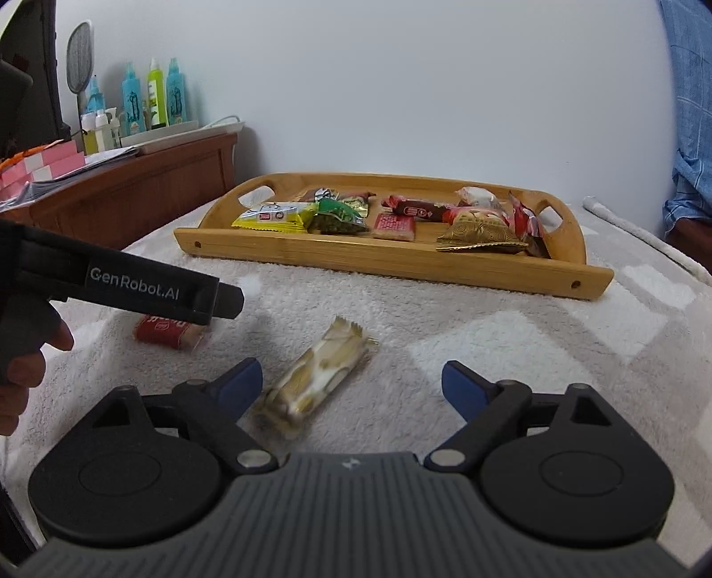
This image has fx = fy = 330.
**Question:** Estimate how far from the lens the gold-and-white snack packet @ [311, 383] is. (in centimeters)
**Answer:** 15.3 cm

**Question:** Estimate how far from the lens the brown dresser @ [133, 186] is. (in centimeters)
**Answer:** 42.9 cm

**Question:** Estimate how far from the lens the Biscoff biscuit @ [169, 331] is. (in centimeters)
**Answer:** 19.0 cm

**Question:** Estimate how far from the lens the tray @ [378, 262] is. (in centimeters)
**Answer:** 24.3 cm

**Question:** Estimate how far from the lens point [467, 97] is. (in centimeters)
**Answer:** 53.1 cm

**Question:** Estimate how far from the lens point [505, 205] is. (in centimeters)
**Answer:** 39.1 cm

